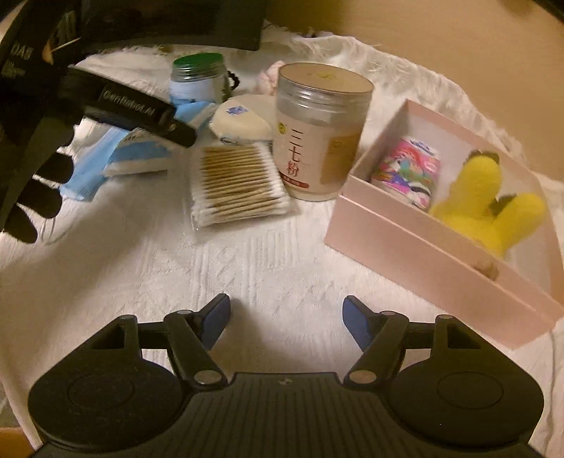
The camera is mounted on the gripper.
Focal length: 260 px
Of pixel (476, 199) and the packet seen at (141, 152), the camera is closer to pixel (476, 199).
The scene depth at the colourful roll seen at (409, 169) is 22.2 cm.
Measured from the camera, the farther of pixel (193, 135) and the yellow plush toy seen at (486, 197) is pixel (193, 135).
